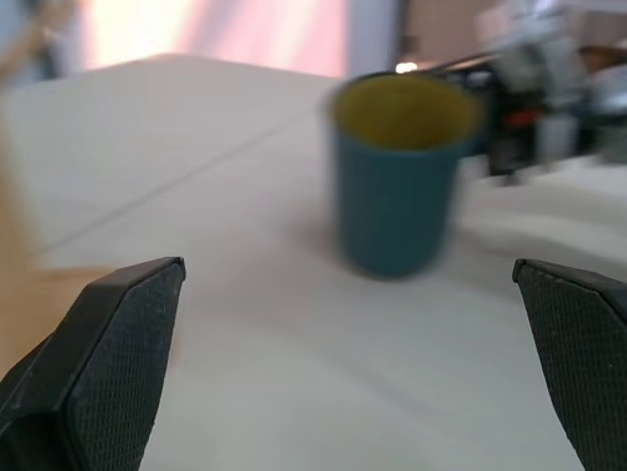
Of pixel (x=575, y=296) and pixel (x=523, y=53), the shallower in depth is pixel (x=575, y=296).
Along the camera's viewing axis, pixel (x=532, y=125) is 0.298 m out.
Given pixel (x=458, y=90) and pixel (x=74, y=325), the farther one from the lens is pixel (x=458, y=90).
For pixel (x=612, y=406) versus pixel (x=418, y=295), the deeper object is pixel (x=418, y=295).
The straight-line distance between pixel (x=458, y=90) and pixel (x=575, y=296) is 0.226 m.
